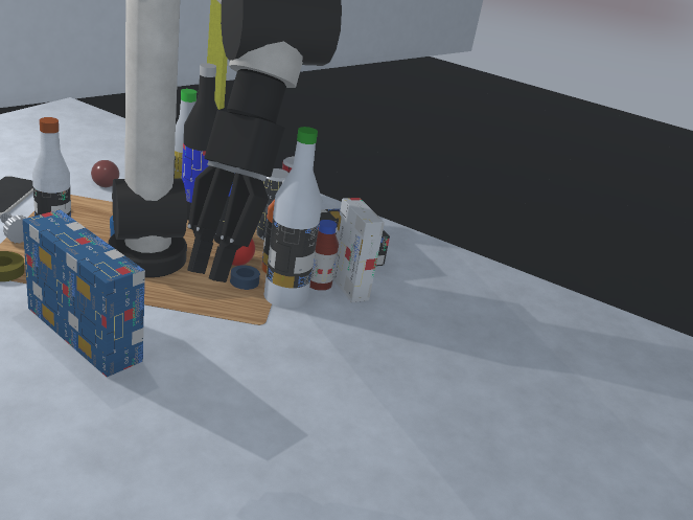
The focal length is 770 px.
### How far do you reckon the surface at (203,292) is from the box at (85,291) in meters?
Approx. 0.28 meters

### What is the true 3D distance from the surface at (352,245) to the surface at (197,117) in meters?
Approx. 0.39 meters

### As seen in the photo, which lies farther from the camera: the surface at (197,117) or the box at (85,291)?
The surface at (197,117)

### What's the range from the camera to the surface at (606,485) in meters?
Approx. 1.03 meters

